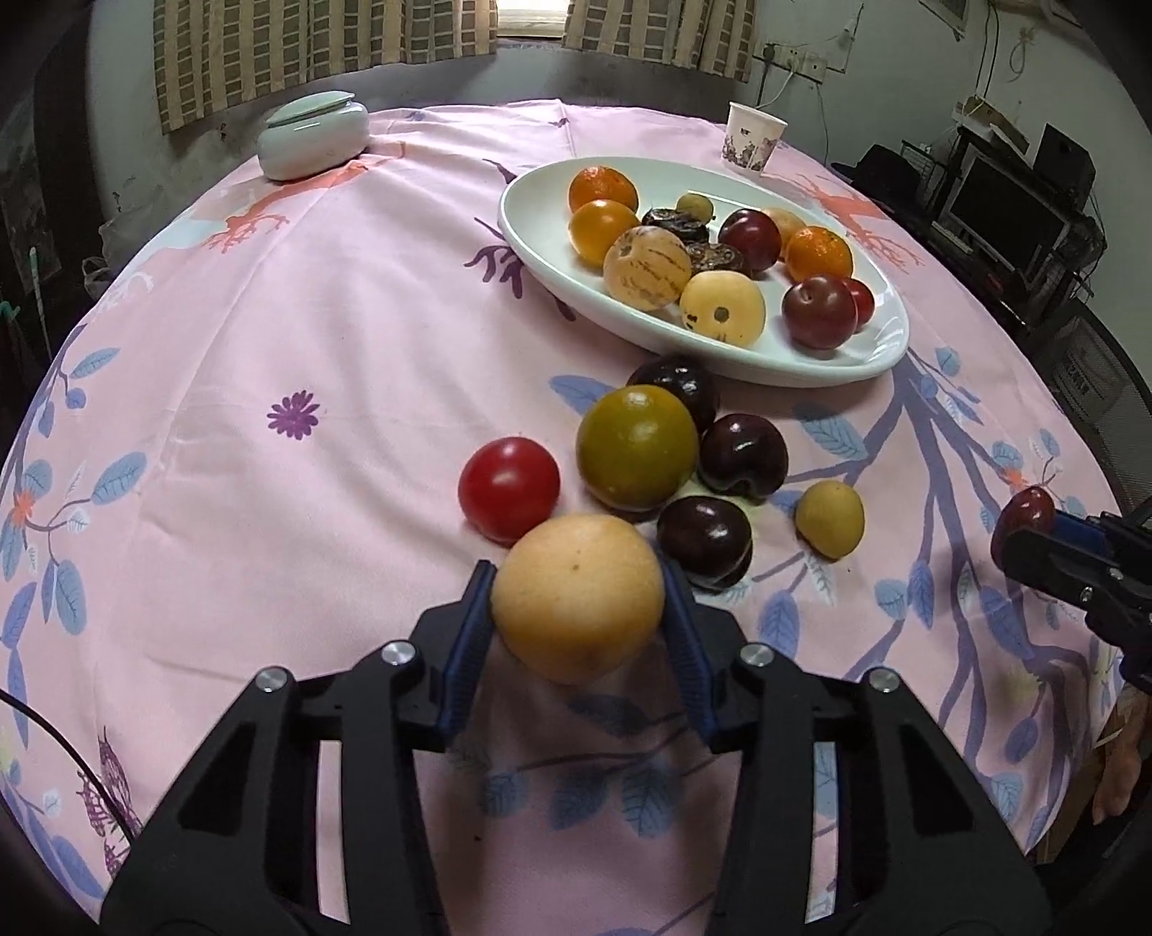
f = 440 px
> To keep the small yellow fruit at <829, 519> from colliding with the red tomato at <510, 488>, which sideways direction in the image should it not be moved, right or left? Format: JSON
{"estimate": "left"}
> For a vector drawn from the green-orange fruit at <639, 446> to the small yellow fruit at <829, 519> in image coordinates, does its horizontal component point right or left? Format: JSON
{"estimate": "right"}
